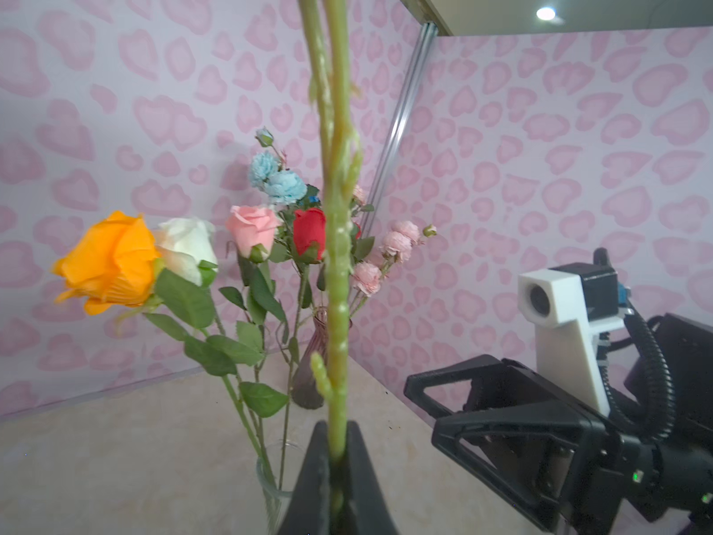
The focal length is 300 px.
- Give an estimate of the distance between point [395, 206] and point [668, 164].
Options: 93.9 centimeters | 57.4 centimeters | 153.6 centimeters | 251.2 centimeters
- 57.4 centimeters
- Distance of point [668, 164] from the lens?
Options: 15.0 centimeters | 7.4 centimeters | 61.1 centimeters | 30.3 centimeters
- 61.1 centimeters
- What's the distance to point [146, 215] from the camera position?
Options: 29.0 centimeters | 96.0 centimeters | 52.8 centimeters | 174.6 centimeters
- 52.8 centimeters
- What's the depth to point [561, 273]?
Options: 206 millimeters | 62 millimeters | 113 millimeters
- 206 millimeters
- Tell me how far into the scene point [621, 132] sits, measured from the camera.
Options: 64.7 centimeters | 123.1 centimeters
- 64.7 centimeters
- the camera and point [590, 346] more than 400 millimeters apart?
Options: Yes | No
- No
